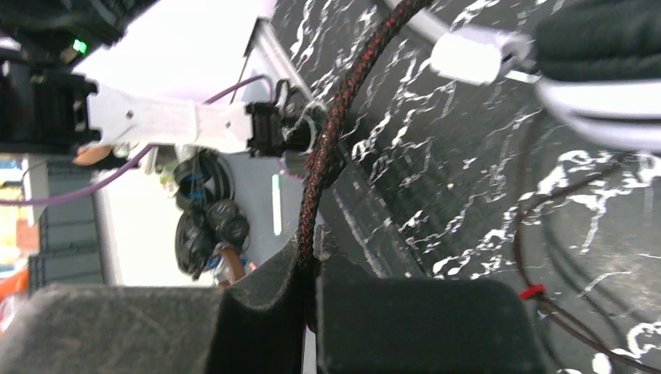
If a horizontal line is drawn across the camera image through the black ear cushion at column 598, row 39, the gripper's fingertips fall below it.
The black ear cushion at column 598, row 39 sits 12.3 centimetres from the gripper's fingertips.
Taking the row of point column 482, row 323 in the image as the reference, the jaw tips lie above it.
